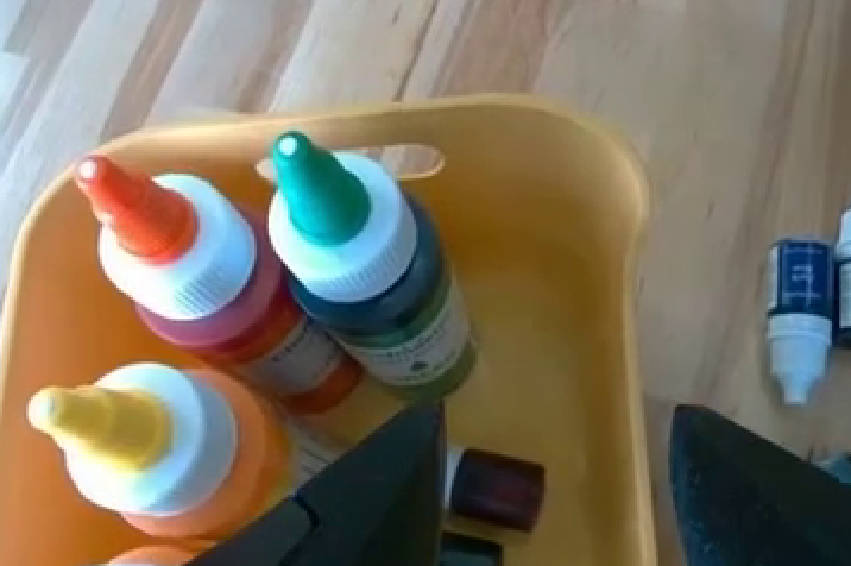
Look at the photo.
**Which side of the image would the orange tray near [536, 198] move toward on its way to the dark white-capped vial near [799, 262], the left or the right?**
Right.

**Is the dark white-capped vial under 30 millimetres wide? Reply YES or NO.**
YES.

